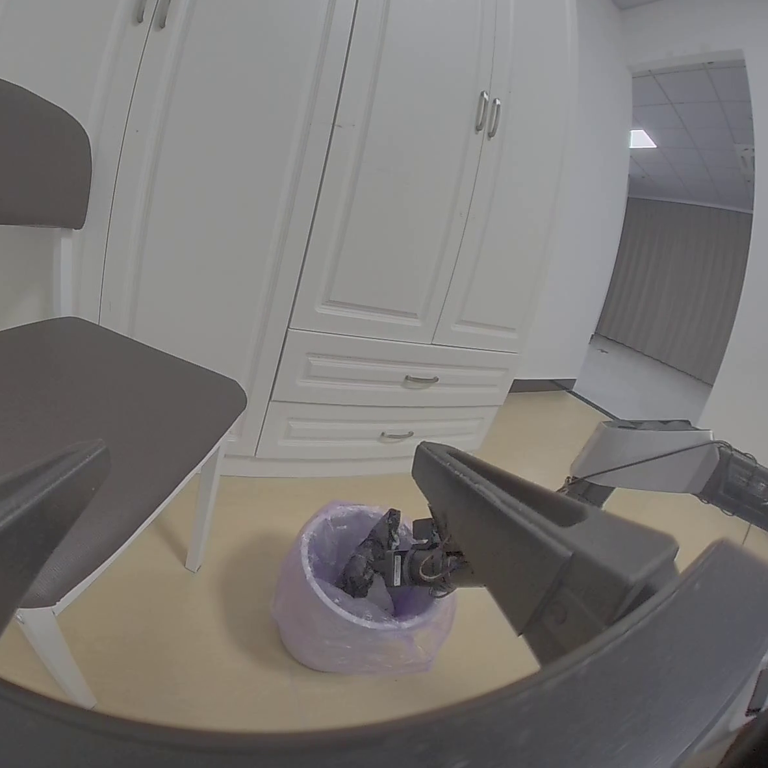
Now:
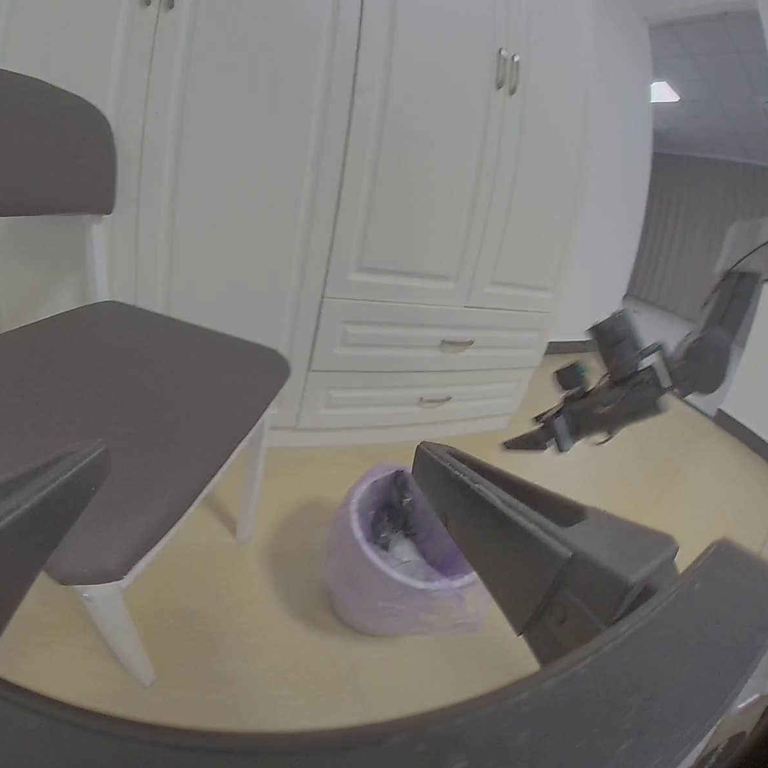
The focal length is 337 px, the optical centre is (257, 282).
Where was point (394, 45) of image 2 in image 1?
[377, 84]
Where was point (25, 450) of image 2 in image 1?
out of view
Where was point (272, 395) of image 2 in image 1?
[230, 422]
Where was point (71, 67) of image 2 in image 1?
[57, 77]
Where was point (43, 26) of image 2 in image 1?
[34, 33]
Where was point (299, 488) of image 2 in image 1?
[255, 519]
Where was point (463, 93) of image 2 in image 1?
[441, 135]
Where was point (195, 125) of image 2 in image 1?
[174, 147]
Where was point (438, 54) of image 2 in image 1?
[419, 95]
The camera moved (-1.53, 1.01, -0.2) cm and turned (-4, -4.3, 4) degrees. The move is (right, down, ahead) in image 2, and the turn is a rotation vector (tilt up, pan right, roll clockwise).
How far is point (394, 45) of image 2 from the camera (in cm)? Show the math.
In image 1: (377, 84)
Lens distortion: too large to triangulate
Estimated depth ≈ 58.4 cm
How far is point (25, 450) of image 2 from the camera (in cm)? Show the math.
In image 1: out of view, so can't triangulate
Estimated depth ≈ 23.1 cm
